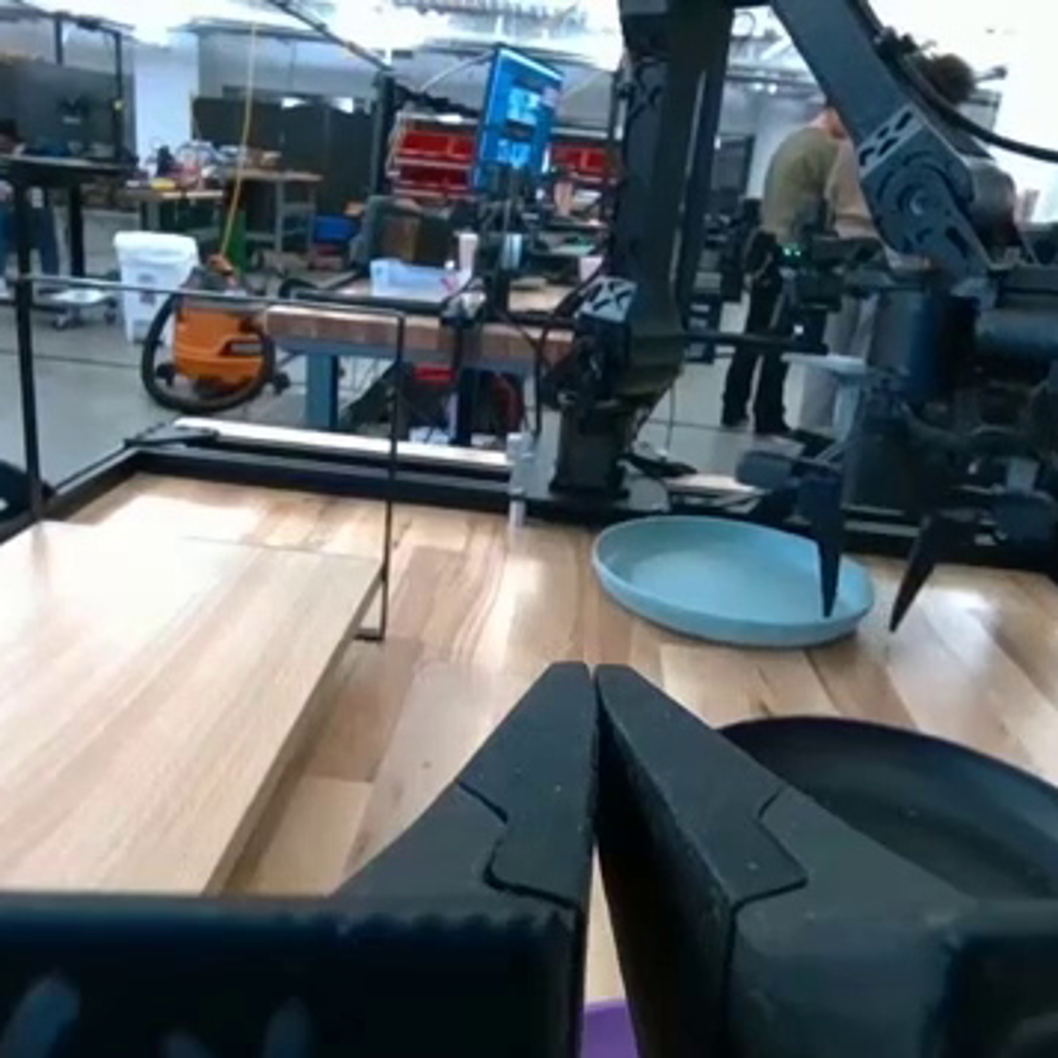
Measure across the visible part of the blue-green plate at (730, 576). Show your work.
Actual size: about 18.1 cm
Opposite edges: (595, 557), (869, 607)
Size in the image = sqrt((869 - 595)^2 + (607 - 557)^2) = 279 px
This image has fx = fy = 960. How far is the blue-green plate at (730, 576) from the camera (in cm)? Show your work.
Depth = focal length * actual size / size in the image = 960 * 18.1 / 279 = 62.3 cm
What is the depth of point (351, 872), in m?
0.359
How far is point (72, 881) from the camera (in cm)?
28.0
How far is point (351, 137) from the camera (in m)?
4.531
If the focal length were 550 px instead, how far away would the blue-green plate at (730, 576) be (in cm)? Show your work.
Depth = focal length * actual size / size in the image = 550 * 18.1 / 279 = 35.7 cm
